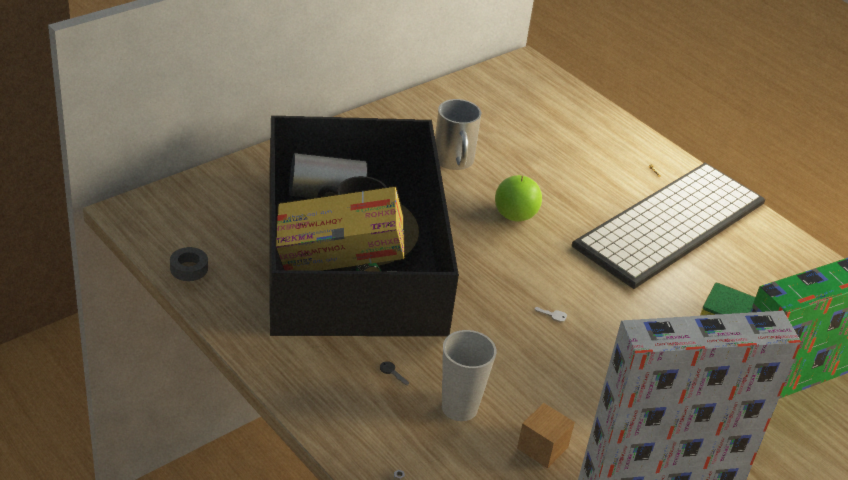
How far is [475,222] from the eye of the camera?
2.06m

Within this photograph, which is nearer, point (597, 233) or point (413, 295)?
point (413, 295)

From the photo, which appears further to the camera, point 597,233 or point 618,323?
point 597,233

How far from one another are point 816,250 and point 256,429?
3.897 ft

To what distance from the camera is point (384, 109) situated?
2.29 meters

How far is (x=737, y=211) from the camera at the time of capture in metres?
2.13

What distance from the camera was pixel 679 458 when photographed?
5.157ft

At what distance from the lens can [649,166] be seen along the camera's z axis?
2.22 m

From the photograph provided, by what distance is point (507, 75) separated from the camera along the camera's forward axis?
95.14 inches

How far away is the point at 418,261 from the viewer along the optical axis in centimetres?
196.9

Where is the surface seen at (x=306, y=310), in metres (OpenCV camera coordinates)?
(-0.166, 0.099, 1.791)

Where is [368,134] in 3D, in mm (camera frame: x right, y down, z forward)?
(-90, -171, 2064)

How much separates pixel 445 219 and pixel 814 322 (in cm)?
53.8

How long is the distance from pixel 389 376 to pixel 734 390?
49.8 cm

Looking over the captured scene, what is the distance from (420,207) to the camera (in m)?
2.07

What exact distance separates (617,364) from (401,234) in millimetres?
457

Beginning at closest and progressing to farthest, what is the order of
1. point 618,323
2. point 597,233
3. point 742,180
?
point 618,323, point 597,233, point 742,180
